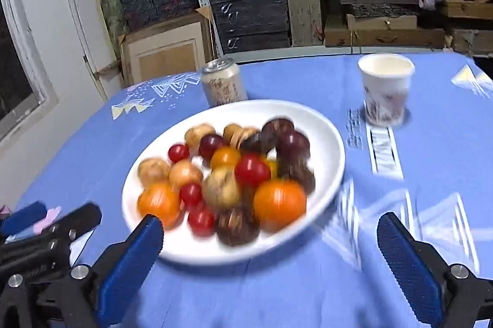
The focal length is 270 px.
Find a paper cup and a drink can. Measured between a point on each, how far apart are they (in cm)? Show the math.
Paper cup: pixel (386, 90), depth ≈ 30.3 cm
Drink can: pixel (223, 82), depth ≈ 39.0 cm
Gap across the image ≈ 21.5 cm
Depth gap = 39.0 - 30.3 = 8.7 cm
Straight-line distance = sqrt(gap across the image^2 + depth gap^2) = sqrt(21.5^2 + 8.7^2) = 23.2 cm
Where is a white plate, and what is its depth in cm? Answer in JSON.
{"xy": [325, 132], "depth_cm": 30.9}
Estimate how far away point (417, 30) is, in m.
1.074
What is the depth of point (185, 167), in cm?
29.1
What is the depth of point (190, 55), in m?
1.315
